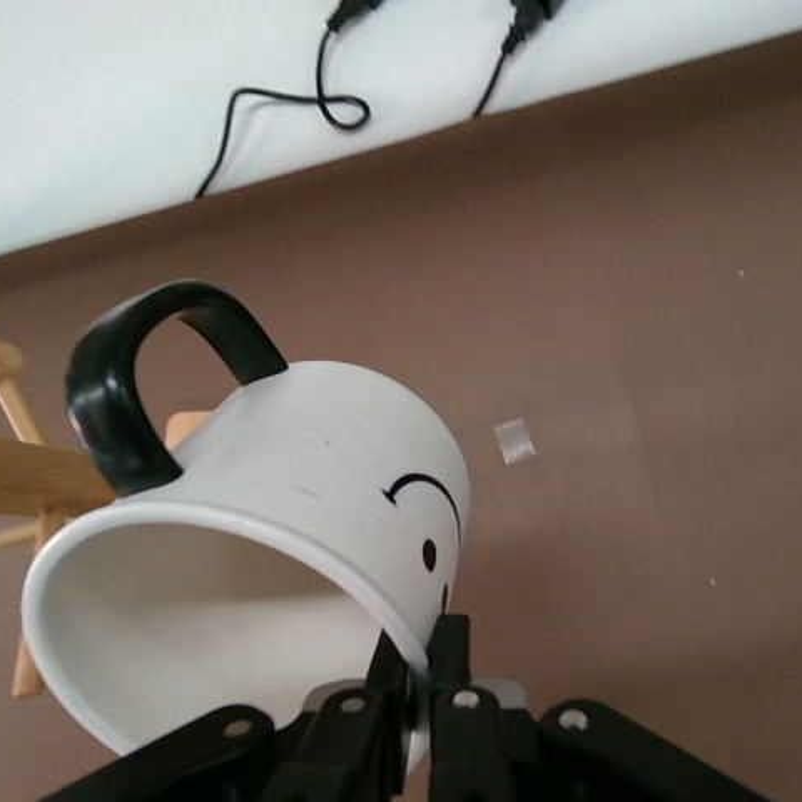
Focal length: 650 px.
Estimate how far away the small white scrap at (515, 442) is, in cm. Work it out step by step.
True size: about 3.2 cm
Opposite edges: (508, 421), (521, 461)
Size in the image = sqrt((521 - 508)^2 + (461 - 421)^2) = 42 px
Distance from the camera = focal length * true size / size in the image = 650 * 3.2 / 42 = 49.5 cm
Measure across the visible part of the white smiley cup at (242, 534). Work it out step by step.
True size: about 8.4 cm
Opposite edges: (105, 506), (452, 577)
Size in the image = sqrt((452 - 105)^2 + (577 - 506)^2) = 354 px
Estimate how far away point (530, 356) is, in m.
0.51
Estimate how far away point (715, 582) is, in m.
0.46
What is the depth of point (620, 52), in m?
0.57
